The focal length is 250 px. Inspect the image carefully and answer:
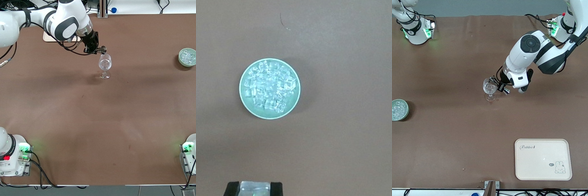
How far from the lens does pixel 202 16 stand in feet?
1.85

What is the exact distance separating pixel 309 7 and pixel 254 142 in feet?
1.13

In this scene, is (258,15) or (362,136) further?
(362,136)

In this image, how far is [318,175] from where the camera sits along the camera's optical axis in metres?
0.63

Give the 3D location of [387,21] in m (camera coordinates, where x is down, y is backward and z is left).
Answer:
(-0.172, -0.579, -0.209)

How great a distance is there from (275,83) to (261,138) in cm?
15.0

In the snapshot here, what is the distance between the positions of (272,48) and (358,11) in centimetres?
20.9

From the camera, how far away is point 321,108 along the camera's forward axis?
602 millimetres

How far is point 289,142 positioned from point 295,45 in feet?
0.77

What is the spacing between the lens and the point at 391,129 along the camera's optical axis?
2.019ft

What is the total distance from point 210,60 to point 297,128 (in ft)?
0.87

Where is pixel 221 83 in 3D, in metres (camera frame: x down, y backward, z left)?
(-0.034, -0.586, 0.175)

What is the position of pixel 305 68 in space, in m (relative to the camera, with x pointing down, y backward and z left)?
(-0.069, -0.588, -0.026)

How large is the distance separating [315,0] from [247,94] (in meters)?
0.26

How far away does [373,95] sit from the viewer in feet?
1.98

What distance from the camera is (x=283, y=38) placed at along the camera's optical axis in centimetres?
57.6

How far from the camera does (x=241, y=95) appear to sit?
53.8cm

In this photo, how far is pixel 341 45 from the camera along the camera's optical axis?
583 mm

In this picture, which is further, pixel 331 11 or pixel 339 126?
pixel 339 126

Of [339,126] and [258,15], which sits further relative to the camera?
[339,126]

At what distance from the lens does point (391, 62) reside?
0.59 m
